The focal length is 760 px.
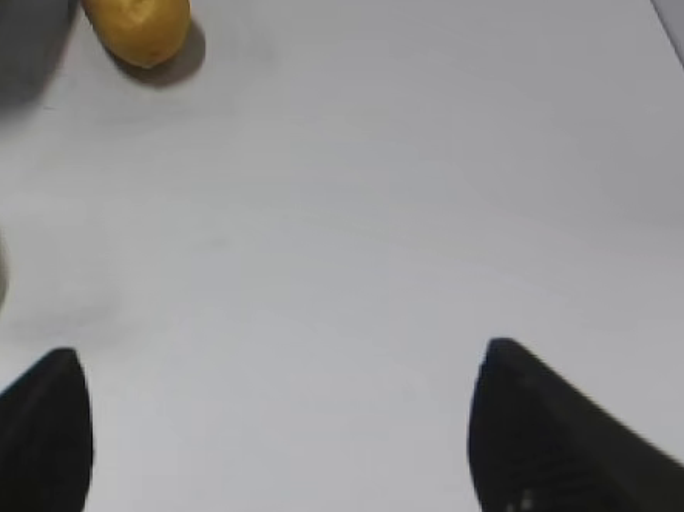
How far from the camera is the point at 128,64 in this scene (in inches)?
20.13

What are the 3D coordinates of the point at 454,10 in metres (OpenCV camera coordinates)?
(0.079, -0.175, 0.543)

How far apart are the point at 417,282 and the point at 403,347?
40mm

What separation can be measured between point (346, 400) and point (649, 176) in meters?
0.226

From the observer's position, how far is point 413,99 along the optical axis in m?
0.491

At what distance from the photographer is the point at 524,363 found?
4.48 inches

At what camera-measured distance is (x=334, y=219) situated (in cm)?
43.4

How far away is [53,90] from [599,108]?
13.90 inches

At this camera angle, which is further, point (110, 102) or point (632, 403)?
point (110, 102)

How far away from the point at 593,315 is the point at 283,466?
0.176 metres

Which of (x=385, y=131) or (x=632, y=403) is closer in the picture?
(x=632, y=403)

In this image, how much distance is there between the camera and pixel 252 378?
37.5cm

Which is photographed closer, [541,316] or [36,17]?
[541,316]

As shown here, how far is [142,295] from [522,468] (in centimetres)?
32.6

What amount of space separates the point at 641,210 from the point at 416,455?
0.647 feet

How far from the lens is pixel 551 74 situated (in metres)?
0.505

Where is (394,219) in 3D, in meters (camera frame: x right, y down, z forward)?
(0.030, -0.021, 0.434)

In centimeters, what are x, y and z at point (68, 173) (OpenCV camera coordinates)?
(-16.6, -5.0, 45.3)

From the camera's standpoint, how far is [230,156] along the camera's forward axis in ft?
1.516

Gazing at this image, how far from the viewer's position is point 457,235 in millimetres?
428

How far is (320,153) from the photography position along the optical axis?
0.463 meters
